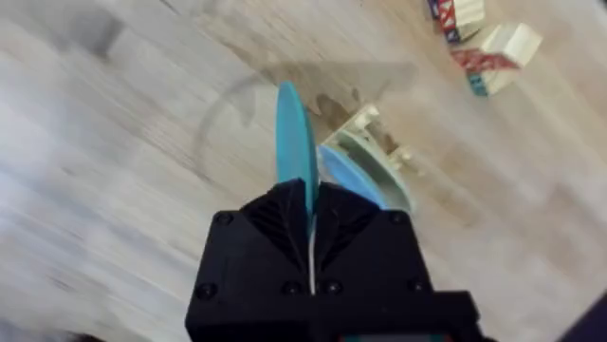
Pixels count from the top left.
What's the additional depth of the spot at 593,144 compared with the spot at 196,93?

approximately 3 in

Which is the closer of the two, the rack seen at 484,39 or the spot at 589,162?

the rack seen at 484,39

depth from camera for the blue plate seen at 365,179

approximately 12 in

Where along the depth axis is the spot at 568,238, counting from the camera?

approximately 20 in

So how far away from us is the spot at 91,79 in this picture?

approximately 14 in

